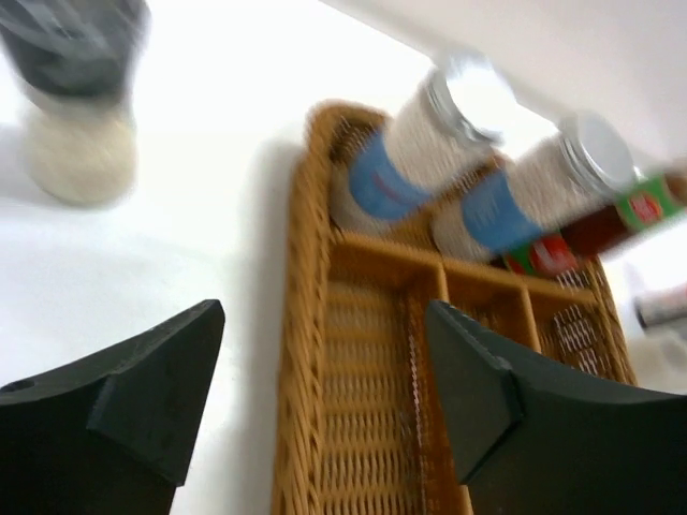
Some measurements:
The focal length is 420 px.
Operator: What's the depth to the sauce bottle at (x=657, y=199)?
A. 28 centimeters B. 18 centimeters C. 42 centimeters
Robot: A
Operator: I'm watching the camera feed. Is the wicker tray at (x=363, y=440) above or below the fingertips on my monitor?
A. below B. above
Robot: A
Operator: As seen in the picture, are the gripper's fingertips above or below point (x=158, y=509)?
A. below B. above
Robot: B
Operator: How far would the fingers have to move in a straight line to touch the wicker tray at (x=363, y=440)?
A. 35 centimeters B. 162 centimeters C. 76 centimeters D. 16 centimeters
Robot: D
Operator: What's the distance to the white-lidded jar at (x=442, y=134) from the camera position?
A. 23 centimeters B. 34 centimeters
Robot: A
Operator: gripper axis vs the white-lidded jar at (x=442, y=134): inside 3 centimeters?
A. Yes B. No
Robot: B
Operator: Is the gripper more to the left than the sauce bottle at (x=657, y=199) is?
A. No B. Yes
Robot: B
